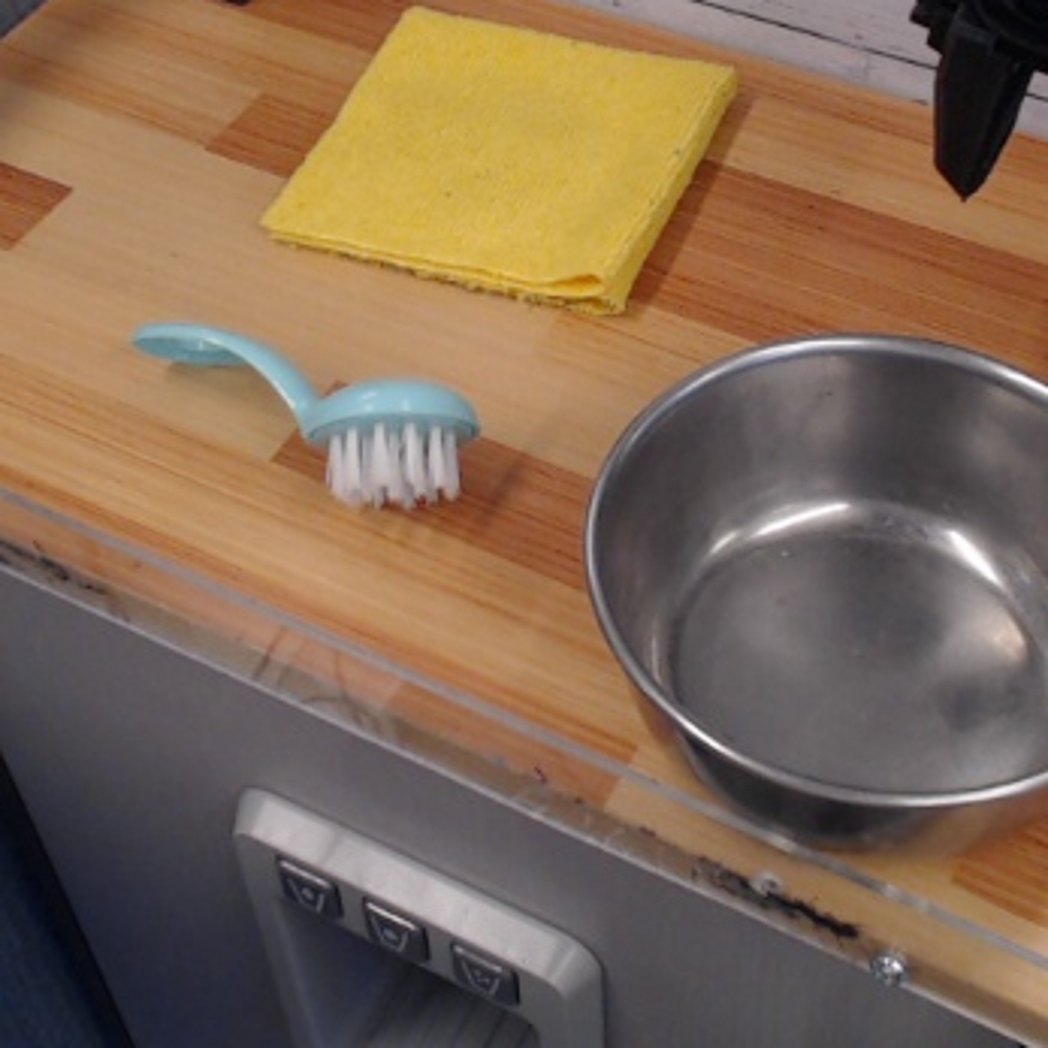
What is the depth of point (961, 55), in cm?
39.1
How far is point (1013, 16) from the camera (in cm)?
38.6
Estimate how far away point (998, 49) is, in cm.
38.5
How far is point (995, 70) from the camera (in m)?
0.389
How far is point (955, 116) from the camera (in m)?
0.405
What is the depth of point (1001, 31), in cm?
38.4
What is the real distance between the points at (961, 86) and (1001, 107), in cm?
1.2
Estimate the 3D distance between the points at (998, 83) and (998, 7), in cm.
1.6
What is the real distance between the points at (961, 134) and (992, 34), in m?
0.030
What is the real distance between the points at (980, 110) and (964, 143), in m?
0.012
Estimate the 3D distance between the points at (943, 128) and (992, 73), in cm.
2.4
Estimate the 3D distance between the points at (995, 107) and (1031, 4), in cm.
2.3
